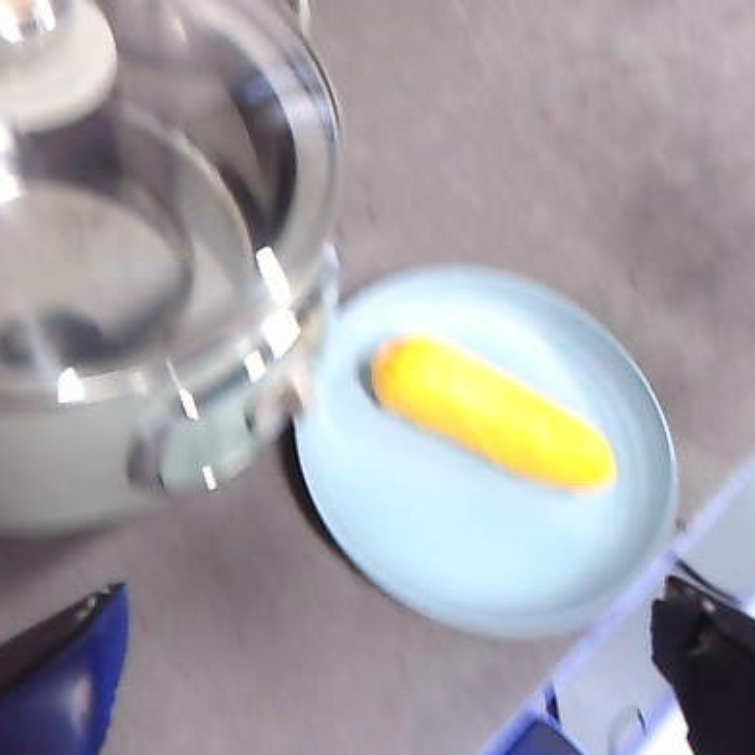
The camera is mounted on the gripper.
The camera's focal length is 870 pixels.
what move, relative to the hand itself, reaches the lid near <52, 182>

16 centimeters left / 4 centimeters up / 32 centimeters forward

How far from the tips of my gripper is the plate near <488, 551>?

about 30 centimeters

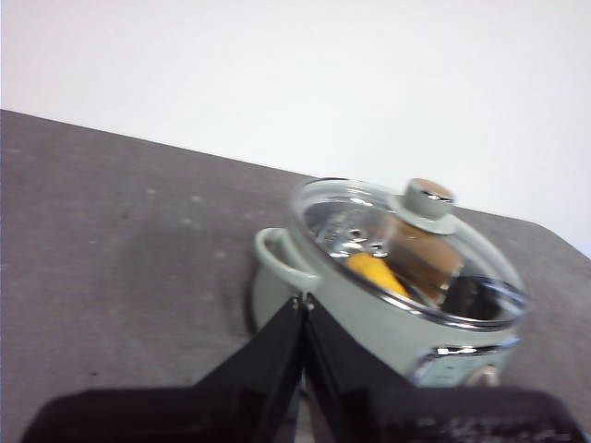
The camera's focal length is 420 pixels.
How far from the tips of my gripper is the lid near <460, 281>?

about 38 centimeters

